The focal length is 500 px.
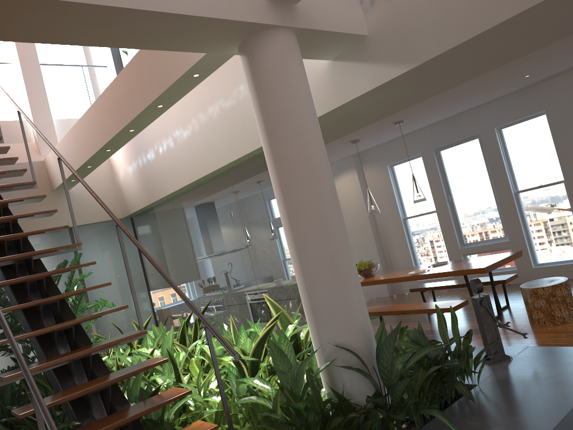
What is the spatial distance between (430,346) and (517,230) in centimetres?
549

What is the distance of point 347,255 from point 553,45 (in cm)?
298

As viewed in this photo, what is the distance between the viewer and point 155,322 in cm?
635

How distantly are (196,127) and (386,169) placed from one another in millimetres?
5043

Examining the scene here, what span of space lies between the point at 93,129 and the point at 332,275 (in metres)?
3.05

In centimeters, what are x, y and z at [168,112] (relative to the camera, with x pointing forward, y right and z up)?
(498, -118, 102)

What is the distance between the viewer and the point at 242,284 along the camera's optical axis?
4.74m

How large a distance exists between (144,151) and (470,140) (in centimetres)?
497

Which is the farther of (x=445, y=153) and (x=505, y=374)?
(x=445, y=153)

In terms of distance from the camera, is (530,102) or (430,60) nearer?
(430,60)

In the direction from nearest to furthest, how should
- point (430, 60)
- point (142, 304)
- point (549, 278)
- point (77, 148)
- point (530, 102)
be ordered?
point (430, 60), point (77, 148), point (549, 278), point (142, 304), point (530, 102)

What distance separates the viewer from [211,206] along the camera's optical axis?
4924mm

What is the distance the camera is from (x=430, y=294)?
8.34 metres

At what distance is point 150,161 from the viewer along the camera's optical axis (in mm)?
5448

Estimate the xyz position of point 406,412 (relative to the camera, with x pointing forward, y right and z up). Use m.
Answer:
(2.84, 0.69, -1.13)

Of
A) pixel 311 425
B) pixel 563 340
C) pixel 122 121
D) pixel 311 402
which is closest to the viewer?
pixel 311 425

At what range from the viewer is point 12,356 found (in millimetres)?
5316

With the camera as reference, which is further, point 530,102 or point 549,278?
point 530,102

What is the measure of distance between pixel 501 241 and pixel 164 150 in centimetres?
527

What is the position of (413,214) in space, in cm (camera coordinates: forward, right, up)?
(880, 225, 1)

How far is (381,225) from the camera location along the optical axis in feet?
30.3

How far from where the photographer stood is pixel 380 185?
909 cm

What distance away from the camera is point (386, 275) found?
6.63 meters
